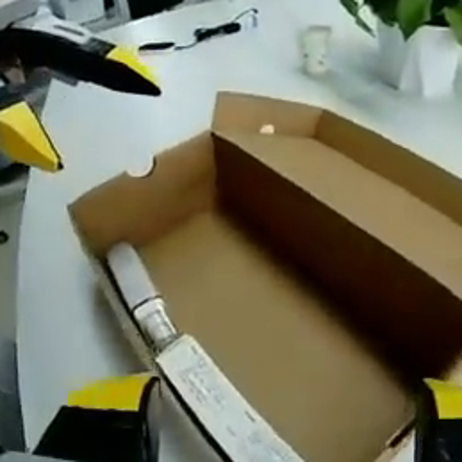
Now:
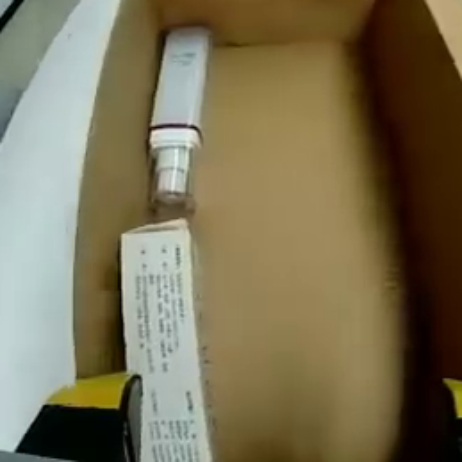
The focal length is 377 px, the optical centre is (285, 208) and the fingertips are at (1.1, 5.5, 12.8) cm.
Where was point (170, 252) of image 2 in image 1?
[189, 351]
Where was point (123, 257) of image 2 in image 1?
[164, 367]
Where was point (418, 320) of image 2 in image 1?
[369, 329]
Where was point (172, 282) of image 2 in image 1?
[201, 365]
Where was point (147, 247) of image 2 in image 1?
[174, 356]
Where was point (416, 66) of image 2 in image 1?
[265, 193]
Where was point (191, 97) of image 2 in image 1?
[145, 280]
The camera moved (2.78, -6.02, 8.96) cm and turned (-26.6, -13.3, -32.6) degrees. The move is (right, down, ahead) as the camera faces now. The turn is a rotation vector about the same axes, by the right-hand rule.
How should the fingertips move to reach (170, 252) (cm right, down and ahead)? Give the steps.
In image 1: (189, 351)
Lens distortion: significant, but it mostly cancels in the depth
With the camera's turn undone = (189, 351) rotated by (26.6, 13.3, 32.6) degrees = (268, 131)
Shift in y = 131 - 252 = -121 px
Pixels from centre = 131 - 208 = -77 px
Depth = (focal length * move down - pixels from centre * move ahead) / shift = (377 * (-6.02) - (-77) * 8.96) / (-121) = (-2269.54 - (-689.92)) / (-121) = -1579.62 / (-121) = 13.1 cm
Right of the camera ~ -4.2 cm
Down from the camera ~ 1.6 cm
From the fingertips = (right, down, depth) - fingertips = (-4.2, 1.6, 13.1) - (1.1, 5.5, 12.8) = (-5.3, -3.9, 0.3) cm
Between the fingers? no
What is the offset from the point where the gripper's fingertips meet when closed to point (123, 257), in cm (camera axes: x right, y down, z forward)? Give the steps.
In image 1: (164, 367)
Lens distortion: significant, but it mostly cancels in the depth
With the camera's turn undone = (164, 367) rotated by (26.6, 13.3, 32.6) degrees = (243, 131)
Shift in y = 131 - 257 = -126 px
Pixels from centre = 131 - 208 = -77 px
Depth = (focal length * move down - pixels from centre * move ahead) / shift = (377 * (-6.02) - (-77) * 8.96) / (-126) = (-2269.54 - (-689.92)) / (-126) = -1579.62 / (-126) = 12.5 cm
Right of the camera ~ -5.8 cm
Down from the camera ~ 1.8 cm
From the fingertips = (right, down, depth) - fingertips = (-5.8, 1.8, 12.5) - (1.1, 5.5, 12.8) = (-6.9, -3.7, -0.3) cm
Between the fingers? no
